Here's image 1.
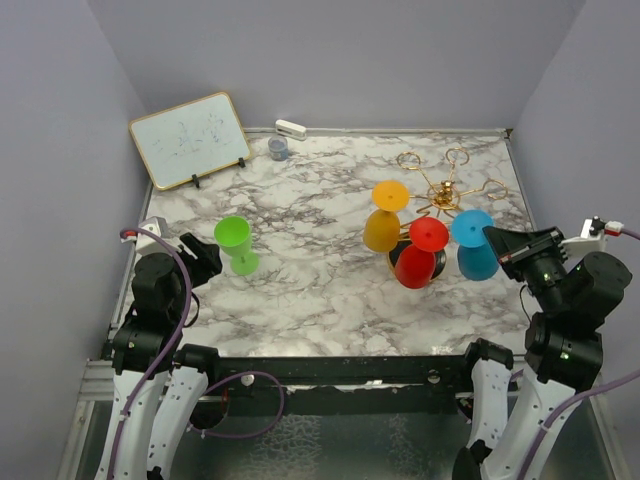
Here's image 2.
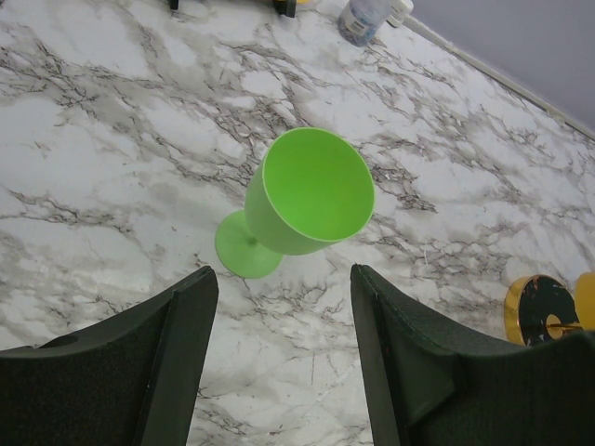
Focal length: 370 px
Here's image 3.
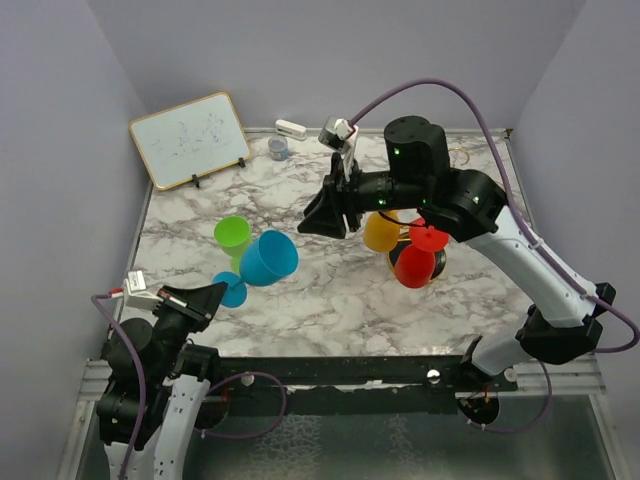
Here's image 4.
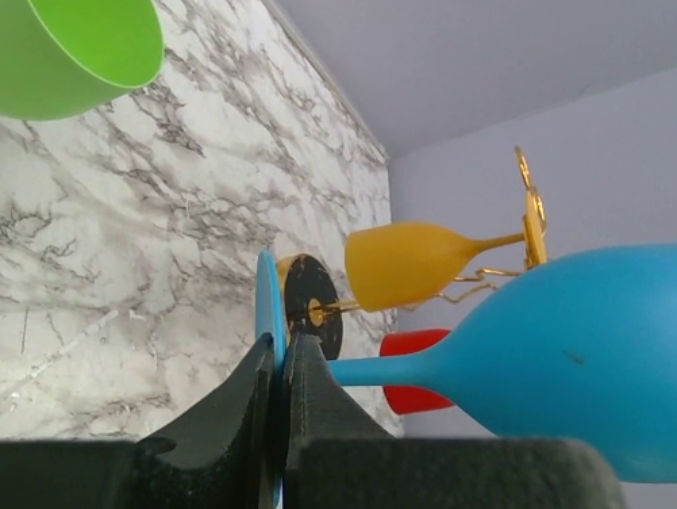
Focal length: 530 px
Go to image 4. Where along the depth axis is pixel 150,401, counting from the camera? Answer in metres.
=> 0.429 m
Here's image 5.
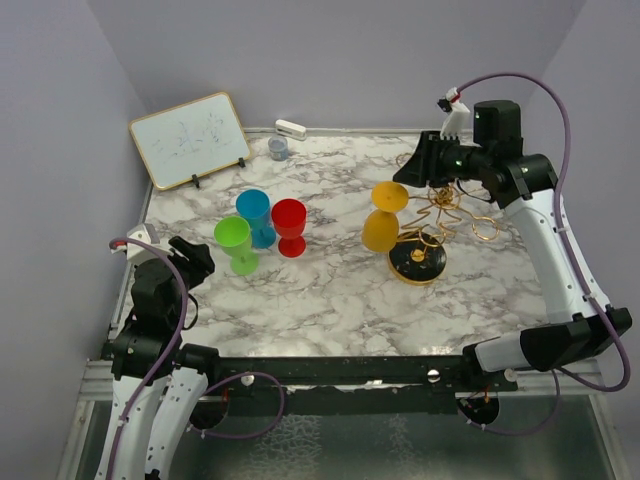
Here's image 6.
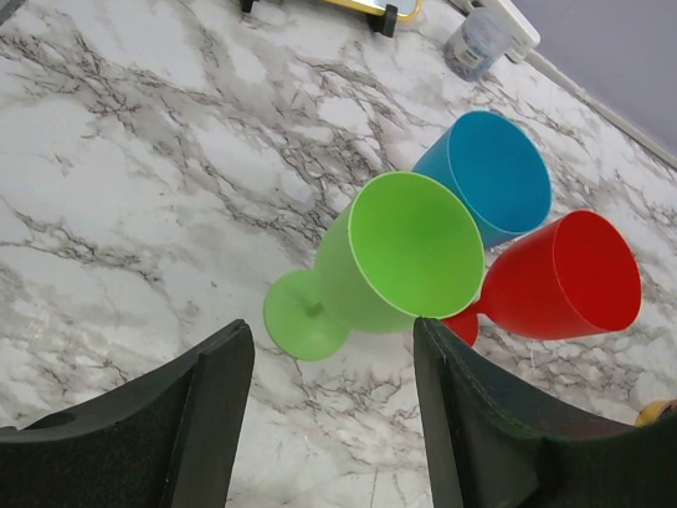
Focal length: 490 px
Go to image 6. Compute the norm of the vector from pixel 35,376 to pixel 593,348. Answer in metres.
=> 0.516 m
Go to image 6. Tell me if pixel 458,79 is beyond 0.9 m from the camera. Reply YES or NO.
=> NO
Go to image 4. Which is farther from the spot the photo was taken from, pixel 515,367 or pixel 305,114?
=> Pixel 305,114
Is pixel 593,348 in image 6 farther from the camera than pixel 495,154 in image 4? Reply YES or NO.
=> NO
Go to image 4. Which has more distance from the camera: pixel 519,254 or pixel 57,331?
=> Pixel 519,254
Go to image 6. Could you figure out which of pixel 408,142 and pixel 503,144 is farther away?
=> Pixel 408,142
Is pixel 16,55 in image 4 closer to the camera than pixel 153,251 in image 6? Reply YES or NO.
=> YES
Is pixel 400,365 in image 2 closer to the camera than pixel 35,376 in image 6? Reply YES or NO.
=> YES
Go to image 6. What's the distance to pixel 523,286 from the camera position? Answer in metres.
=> 0.315 m
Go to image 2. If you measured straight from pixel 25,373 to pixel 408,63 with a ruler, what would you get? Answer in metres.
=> 0.646 m
